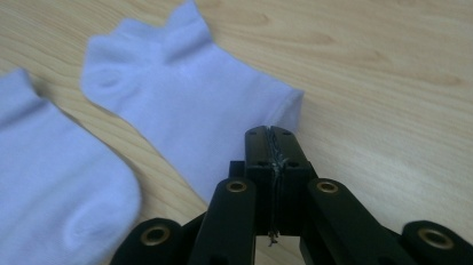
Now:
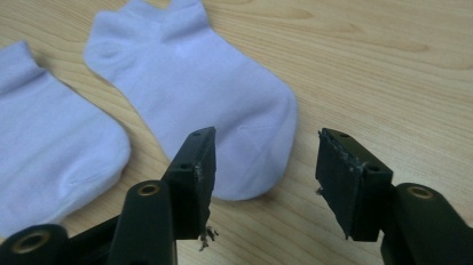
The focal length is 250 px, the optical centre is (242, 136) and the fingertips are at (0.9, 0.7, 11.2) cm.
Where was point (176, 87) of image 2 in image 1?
[189, 111]
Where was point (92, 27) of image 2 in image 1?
[86, 55]
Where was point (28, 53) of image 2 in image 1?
[27, 82]
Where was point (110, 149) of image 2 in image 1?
[118, 193]
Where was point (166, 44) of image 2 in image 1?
[170, 66]
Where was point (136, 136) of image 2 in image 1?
[147, 177]
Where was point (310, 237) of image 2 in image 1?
out of view
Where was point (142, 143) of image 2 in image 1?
[153, 186]
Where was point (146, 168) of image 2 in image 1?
[157, 215]
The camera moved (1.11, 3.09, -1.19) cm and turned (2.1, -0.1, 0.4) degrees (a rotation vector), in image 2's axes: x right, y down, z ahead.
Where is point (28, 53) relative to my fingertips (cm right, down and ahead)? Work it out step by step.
In image 1: (27, 82)
Lens distortion: small
Without the rotation = (27, 82) rotated by (-2.1, 0.1, -0.4) degrees = (29, 93)
Disparity in y = 93 − 53 = 40 px
Pixels from centre = 93 − 136 = -43 px
Depth = (focal length × move down − pixels from centre × move ahead) ÷ disparity = (250 × 3.09 − (-43) × (-1.19)) ÷ 40 = (772.5 − 51.17) ÷ 40 = 721.33 ÷ 40 = 18.0 cm
Right of the camera ≈ -15.6 cm
Down from the camera ≈ -6.1 cm
Offset = (right, down, depth) − fingertips = (-15.6, -6.1, 18.0) − (0.9, 0.7, 11.2) = (-16.5, -6.8, 6.8) cm
Between the fingers? no
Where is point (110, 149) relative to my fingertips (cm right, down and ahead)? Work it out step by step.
In image 1: (118, 193)
Lens distortion: small
Without the rotation = (118, 193) rotated by (-2.1, 0.1, -0.4) degrees = (118, 204)
Disparity in y = 204 − 149 = 55 px
Pixels from centre = 204 − 136 = 68 px
Depth = (focal length × move down − pixels from centre × move ahead) ÷ disparity = (250 × 3.09 − 68 × (-1.19)) ÷ 55 = (772.5 − (-80.92)) ÷ 55 = 853.42 ÷ 55 = 15.5 cm
Right of the camera = (x − centre x) × depth ÷ focal length = (110 − 242) × 15.5 ÷ 250 = -8.2 cm
Down from the camera = (y − centre y) × depth ÷ focal length = (149 − 136) × 15.5 ÷ 250 = 0.8 cm
Offset = (right, down, depth) − fingertips = (-8.2, 0.8, 15.5) − (0.9, 0.7, 11.2) = (-9.1, 0.1, 4.3) cm
Between the fingers? no
